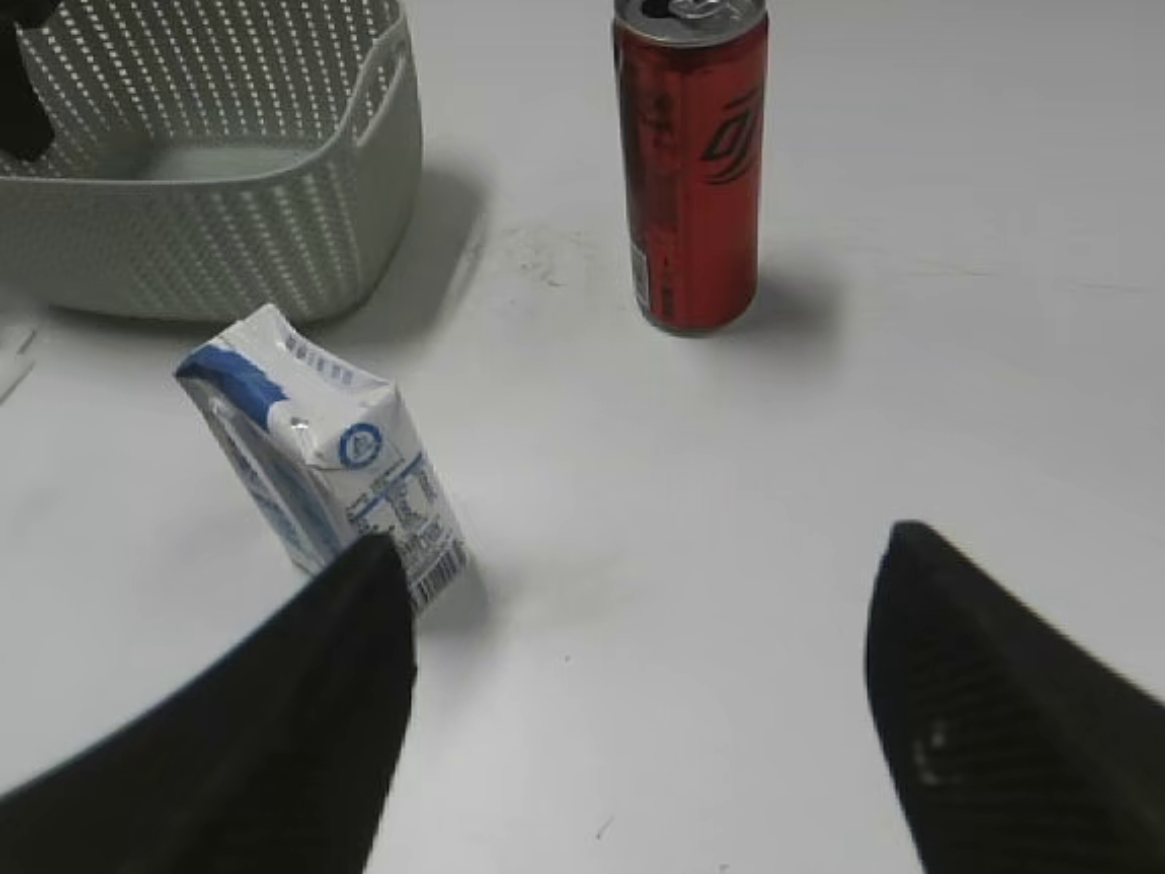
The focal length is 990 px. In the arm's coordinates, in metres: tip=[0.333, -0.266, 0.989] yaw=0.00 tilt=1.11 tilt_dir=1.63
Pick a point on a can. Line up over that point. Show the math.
Can: at (691, 25)
Spot straight below the gripper: below the picture
Offset right in the picture ≈ 0.013 m
Offset up in the picture ≈ 0.243 m
Picture right, in the arm's axes = (cos(yaw), sin(yaw)) = (cos(0.00), sin(0.00)) = (1.000, 0.000)
Picture up, in the arm's axes = (-sin(yaw), cos(yaw)) = (0.000, 1.000)
Move = offset right × picture right + offset up × picture up = 0.013 × (1.000, 0.000) + 0.243 × (0.000, 1.000) = (0.013, 0.243) m
Goal = tip + move = (0.333, -0.266) + (0.013, 0.243) = (0.346, -0.023) m
Length of the move = √(0.013² + 0.243²) = 0.243 m
Already lined up (within 0.02 m)? 0.243 ≥ 0.02, so no
